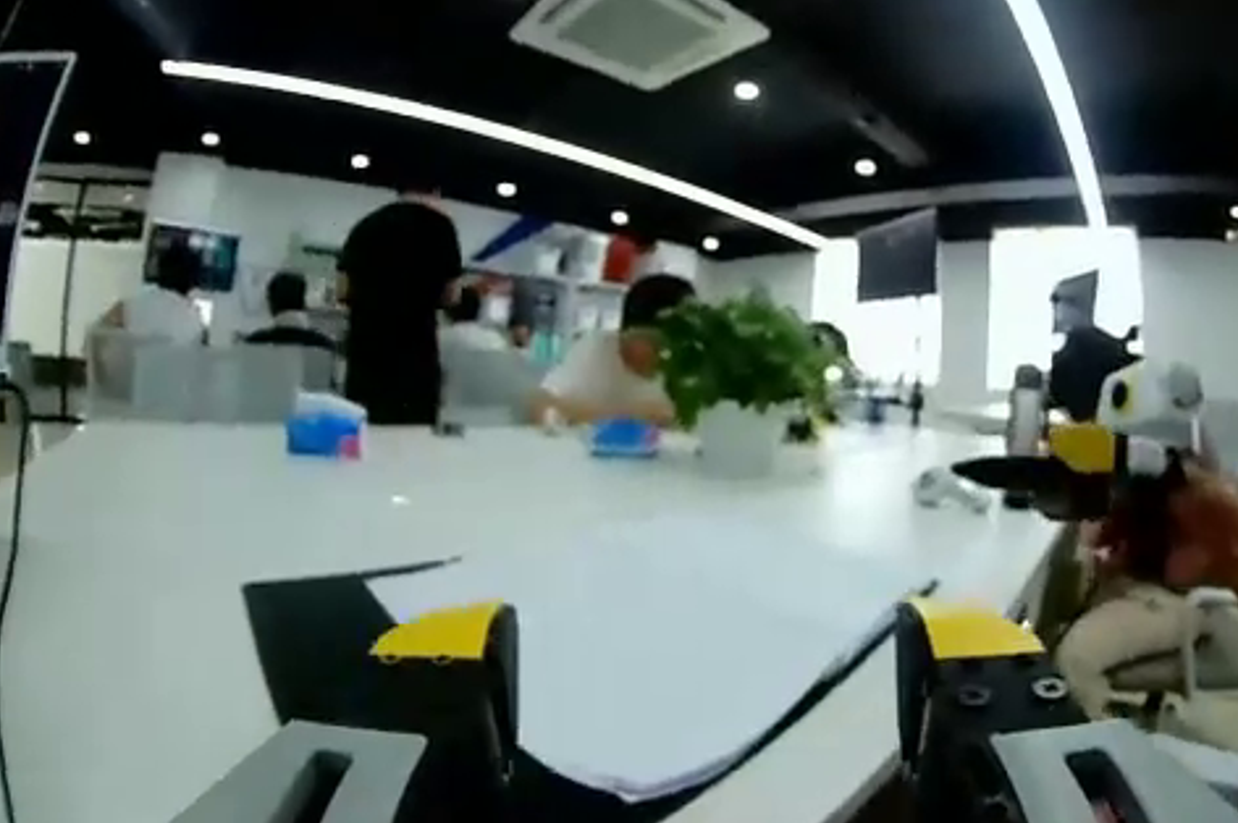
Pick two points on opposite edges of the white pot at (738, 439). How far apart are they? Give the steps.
True span ≈ 13.8 cm
Opposite edges: (701, 440), (780, 440)
Apparent span = 780 − 701 = 79 px
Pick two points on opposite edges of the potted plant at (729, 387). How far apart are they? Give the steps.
True span ≈ 26.2 cm
Opposite edges: (667, 395), (823, 377)
Apparent span = √((823 − 667)² + (395 − 377)²) = 157 px
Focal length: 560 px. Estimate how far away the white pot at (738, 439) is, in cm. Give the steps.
Depth = focal length × true span / apparent span = 560 × 13.8 / 79 = 97.8 cm
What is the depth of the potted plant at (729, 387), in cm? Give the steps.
Depth = focal length × true span / apparent span = 560 × 26.2 / 157 = 93.5 cm
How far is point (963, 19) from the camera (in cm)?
244.0
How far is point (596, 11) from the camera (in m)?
2.137
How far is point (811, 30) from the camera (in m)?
2.822
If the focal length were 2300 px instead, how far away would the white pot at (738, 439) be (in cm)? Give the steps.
Depth = focal length × true span / apparent span = 2300 × 13.8 / 79 = 401.8 cm
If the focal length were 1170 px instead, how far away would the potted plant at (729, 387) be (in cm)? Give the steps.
Depth = focal length × true span / apparent span = 1170 × 26.2 / 157 = 195.2 cm
